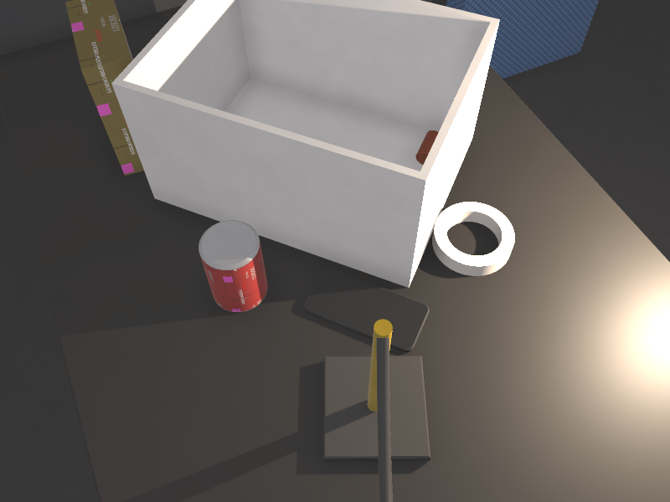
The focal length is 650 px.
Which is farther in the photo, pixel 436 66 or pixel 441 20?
pixel 436 66

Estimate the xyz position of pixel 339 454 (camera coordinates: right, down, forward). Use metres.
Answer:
(0.005, 0.230, 0.737)

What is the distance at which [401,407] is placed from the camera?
2.521ft

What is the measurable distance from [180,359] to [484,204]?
0.47 meters

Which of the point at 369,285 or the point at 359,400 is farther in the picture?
the point at 369,285

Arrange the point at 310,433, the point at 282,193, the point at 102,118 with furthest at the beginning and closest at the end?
the point at 102,118, the point at 282,193, the point at 310,433

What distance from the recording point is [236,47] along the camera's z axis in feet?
3.40

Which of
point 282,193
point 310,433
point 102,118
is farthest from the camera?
point 102,118

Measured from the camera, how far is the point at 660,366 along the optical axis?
811mm

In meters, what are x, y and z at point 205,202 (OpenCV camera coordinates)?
(-0.183, -0.068, 0.921)

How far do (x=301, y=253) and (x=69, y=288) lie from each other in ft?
1.04

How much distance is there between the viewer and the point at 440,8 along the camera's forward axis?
34.16 inches

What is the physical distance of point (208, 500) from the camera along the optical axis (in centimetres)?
72.5

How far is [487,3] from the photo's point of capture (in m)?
2.14

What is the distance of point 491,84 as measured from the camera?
3.631ft

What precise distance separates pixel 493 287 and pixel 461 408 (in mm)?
181

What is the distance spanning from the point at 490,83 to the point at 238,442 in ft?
2.37

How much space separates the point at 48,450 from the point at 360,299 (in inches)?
48.33

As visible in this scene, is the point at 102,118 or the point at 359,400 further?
the point at 102,118

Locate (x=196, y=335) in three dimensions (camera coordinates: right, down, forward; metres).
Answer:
(-0.179, 0.108, 0.842)

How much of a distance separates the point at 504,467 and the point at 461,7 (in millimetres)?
1749

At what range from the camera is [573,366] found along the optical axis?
2.664ft

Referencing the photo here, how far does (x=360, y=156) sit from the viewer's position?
719 millimetres
